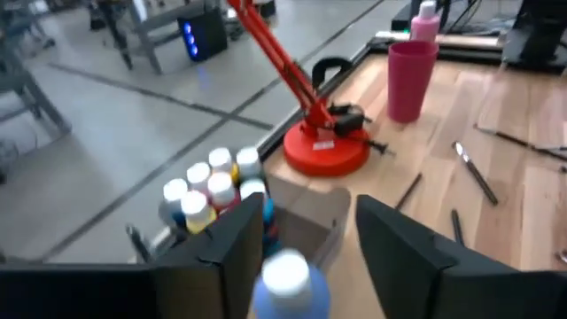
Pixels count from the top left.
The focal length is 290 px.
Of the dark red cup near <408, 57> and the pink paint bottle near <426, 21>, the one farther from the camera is the pink paint bottle.
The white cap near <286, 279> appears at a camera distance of 6.1 inches.
